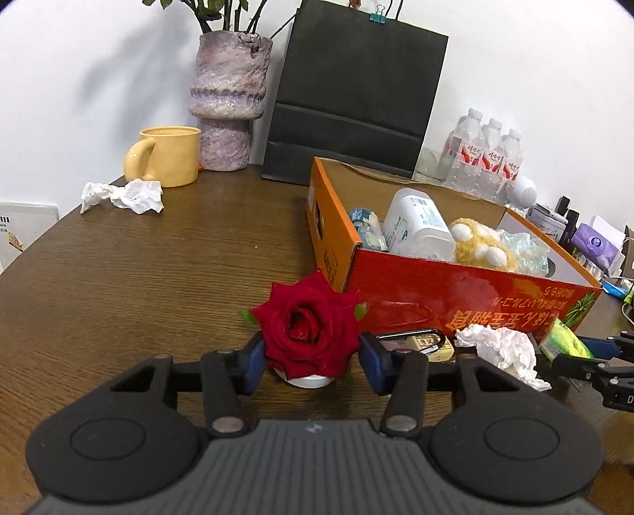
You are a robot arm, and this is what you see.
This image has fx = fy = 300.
[INFO] nearer the camera, the surface at (294, 355) or the surface at (489, 117): surface at (294, 355)
[INFO] Euclidean distance the surface at (294, 355) to the surface at (439, 154) (inches): 23.8
[INFO] the surface at (289, 186) camera range (inches): 18.1
[INFO] the surface at (289, 359) depth (from camera) (inches): 5.2
[INFO] the surface at (403, 345) depth estimate (inches): 7.6
[INFO] Euclidean distance the surface at (403, 345) to the surface at (289, 359) (inches): 3.8
[INFO] range to the surface at (439, 154) (inches): 22.9
[INFO] the surface at (207, 160) depth estimate (inches): 17.8
